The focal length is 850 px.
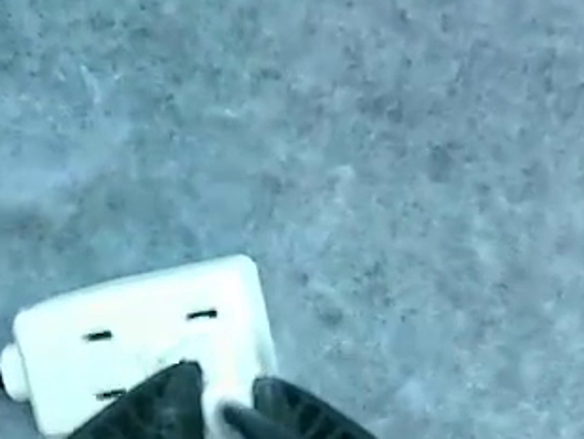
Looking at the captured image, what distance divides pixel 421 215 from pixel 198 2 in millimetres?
63

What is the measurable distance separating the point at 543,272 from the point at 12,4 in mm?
123

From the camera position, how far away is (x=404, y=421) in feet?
0.585

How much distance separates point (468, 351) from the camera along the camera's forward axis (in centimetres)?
17.6

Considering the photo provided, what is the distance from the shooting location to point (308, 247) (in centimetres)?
17.7

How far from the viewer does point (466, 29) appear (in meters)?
0.171

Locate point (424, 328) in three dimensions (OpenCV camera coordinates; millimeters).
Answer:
(28, 23, 176)

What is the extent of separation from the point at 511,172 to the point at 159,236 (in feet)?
0.244

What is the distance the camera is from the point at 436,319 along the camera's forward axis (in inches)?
6.92

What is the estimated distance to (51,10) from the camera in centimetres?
17.9

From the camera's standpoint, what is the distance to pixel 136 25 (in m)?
0.178

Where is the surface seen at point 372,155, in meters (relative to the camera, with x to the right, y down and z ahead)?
(0.016, -0.013, 0.175)

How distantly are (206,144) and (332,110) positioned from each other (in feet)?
0.090

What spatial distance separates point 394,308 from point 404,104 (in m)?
0.042

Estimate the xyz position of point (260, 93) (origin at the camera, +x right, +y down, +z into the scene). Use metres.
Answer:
(-0.006, -0.026, 0.176)

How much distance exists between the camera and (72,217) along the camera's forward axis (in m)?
0.183

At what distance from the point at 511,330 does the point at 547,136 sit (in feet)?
0.131

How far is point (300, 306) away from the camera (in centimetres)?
17.9
